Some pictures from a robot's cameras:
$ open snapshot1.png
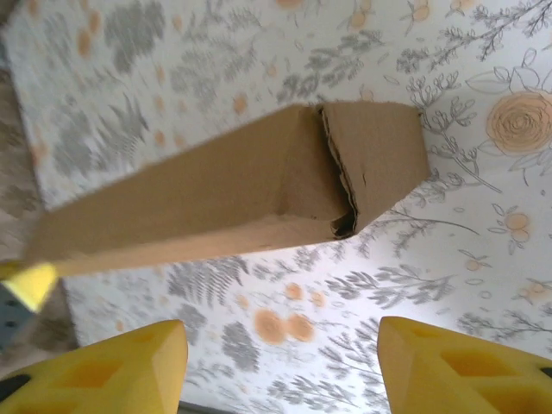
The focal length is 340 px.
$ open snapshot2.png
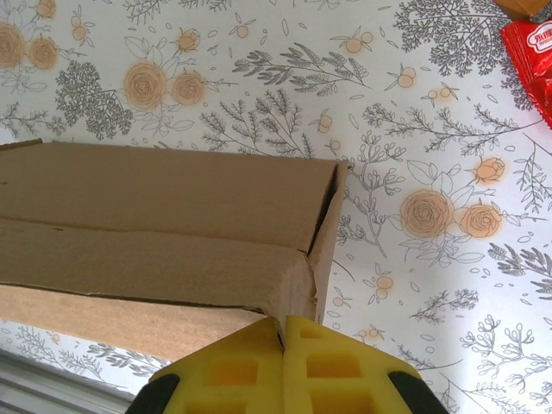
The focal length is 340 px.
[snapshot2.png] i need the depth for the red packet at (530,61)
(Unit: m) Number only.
0.225
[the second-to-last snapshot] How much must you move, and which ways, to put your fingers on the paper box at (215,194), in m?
left by 0.024; up by 0.022; forward by 0.048
